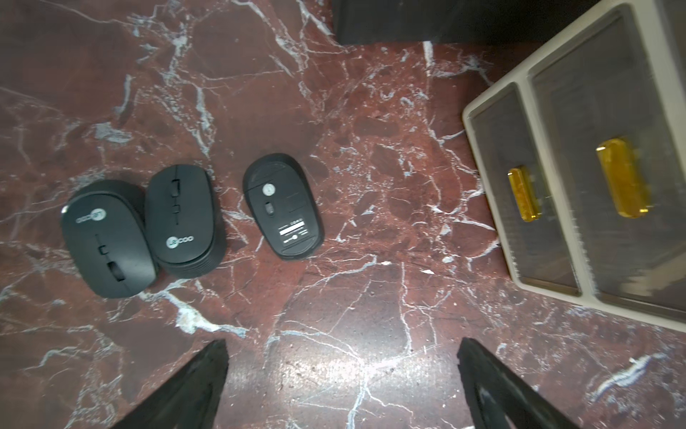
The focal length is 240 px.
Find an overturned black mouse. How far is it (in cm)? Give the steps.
Location: (284, 206)
Edge pixels: (262, 157), (306, 256)
Span in the image = sqrt((306 - 262)^2 + (256 - 157)^2) = 108 px
Physical span ≈ 9.5 cm
Depth = focal length * physical span / span in the image = 240 * 9.5 / 108 = 21.1 cm
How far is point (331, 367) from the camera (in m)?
0.248
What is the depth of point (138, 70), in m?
0.237
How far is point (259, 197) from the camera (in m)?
0.220
